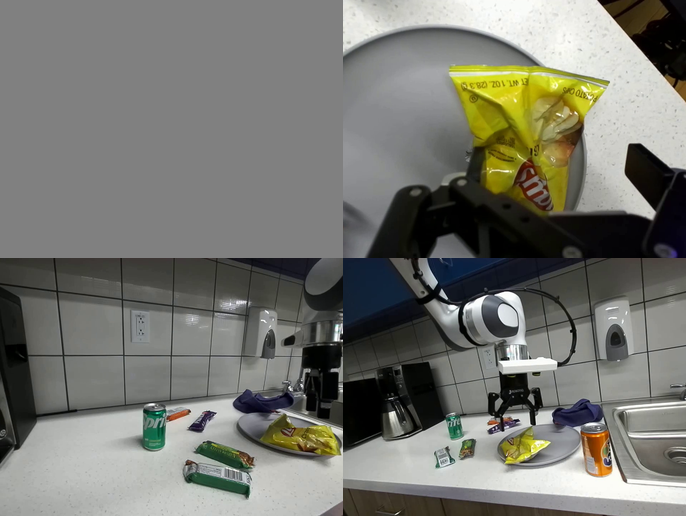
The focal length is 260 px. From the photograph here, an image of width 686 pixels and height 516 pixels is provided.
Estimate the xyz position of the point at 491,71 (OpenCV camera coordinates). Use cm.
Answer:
(-1.6, -4.1, 18.4)

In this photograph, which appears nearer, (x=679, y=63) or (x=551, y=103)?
(x=551, y=103)

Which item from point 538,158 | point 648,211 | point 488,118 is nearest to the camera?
point 488,118

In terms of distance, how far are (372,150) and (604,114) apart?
22.3 centimetres

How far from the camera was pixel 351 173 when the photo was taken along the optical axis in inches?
9.21

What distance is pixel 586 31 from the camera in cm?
23.8

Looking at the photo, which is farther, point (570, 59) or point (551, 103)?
point (570, 59)

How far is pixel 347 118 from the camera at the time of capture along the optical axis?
219 millimetres

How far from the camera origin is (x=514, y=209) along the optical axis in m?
0.089

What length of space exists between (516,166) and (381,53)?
0.142m

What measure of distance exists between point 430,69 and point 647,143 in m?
0.233

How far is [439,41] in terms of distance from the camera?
0.211m

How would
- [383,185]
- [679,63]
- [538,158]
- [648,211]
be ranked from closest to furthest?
[538,158], [383,185], [648,211], [679,63]

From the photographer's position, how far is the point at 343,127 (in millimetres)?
220

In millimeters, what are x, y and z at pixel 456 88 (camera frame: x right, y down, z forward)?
(-41, -29, 182)

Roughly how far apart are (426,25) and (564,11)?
11.9cm

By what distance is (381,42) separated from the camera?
201mm

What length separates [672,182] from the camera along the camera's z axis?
10.8cm

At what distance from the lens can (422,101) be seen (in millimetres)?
227

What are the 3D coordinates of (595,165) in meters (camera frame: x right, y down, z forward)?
(0.086, 0.039, 0.280)

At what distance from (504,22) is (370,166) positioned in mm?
176

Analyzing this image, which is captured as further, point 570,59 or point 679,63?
point 679,63

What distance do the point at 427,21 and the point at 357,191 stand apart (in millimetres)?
167
